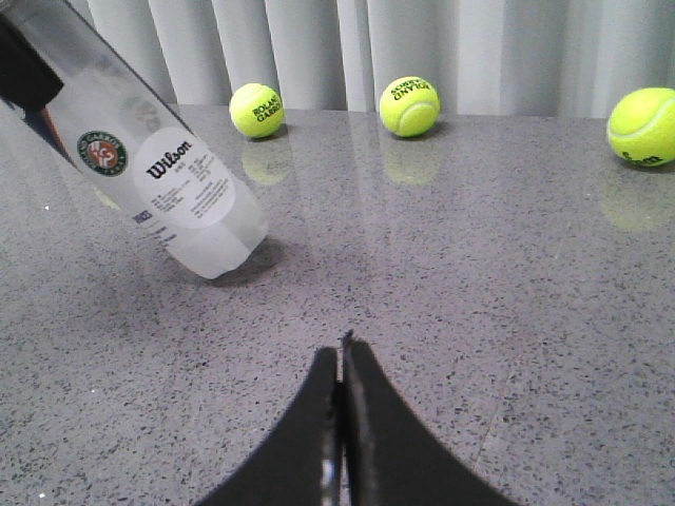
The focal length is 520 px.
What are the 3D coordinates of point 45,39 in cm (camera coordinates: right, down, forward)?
(-15.6, -10.9, 28.4)

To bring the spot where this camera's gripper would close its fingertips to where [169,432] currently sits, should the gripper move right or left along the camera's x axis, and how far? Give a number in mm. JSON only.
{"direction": "left", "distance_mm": 88}

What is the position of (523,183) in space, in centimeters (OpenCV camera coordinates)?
(16.8, -5.0, 46.1)

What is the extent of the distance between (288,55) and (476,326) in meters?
0.559

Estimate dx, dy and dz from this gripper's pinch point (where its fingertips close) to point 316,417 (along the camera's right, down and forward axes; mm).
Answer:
(-6, -4, -34)

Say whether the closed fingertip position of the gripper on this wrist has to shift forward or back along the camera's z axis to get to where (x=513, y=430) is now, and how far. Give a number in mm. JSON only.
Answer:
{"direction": "forward", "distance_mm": 129}

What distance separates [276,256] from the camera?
0.409 metres

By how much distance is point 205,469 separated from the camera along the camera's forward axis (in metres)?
0.249

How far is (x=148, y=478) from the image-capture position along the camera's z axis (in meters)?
0.249

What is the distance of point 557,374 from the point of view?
27.1cm

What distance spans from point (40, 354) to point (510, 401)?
0.954 feet

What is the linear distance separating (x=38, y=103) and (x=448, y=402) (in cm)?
27.4

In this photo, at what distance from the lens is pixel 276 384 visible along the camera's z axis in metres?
0.291

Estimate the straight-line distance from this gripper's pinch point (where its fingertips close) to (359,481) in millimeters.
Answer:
42

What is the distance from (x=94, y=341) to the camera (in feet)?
1.137

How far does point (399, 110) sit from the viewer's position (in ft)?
1.853

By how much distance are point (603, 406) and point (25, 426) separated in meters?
0.302

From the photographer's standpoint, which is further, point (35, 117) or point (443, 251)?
point (443, 251)

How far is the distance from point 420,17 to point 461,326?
46.8 centimetres

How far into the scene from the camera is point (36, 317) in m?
0.378

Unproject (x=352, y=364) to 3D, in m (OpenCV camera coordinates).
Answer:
(0.004, 0.024, 0.101)

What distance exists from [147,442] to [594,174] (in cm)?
41.0

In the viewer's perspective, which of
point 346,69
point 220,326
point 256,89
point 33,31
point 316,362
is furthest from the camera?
point 346,69

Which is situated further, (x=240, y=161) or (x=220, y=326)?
(x=240, y=161)

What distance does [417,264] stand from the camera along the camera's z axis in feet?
1.229

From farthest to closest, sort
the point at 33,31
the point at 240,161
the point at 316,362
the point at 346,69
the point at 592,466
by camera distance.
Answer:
the point at 346,69 → the point at 240,161 → the point at 33,31 → the point at 592,466 → the point at 316,362

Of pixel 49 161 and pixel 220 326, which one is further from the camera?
pixel 49 161
